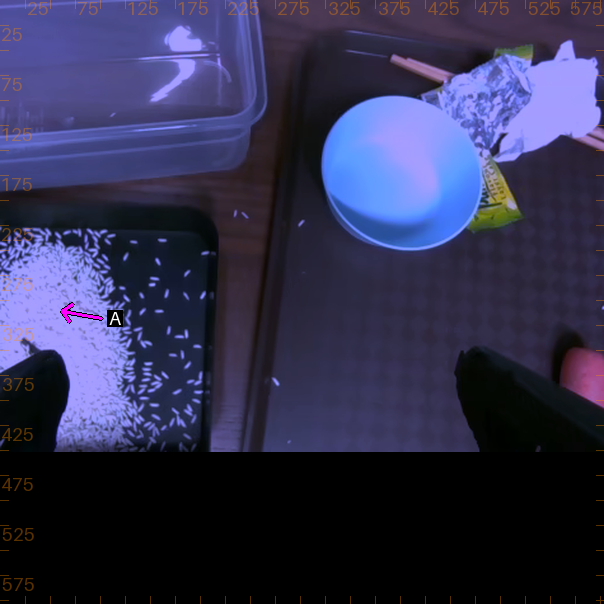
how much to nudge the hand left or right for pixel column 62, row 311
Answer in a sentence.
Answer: Centering the tool tip on pixel column 62, row 311 calls for a sideways translation of 15.1 centimetres left.
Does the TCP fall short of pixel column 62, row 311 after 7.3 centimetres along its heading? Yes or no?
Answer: Yes.
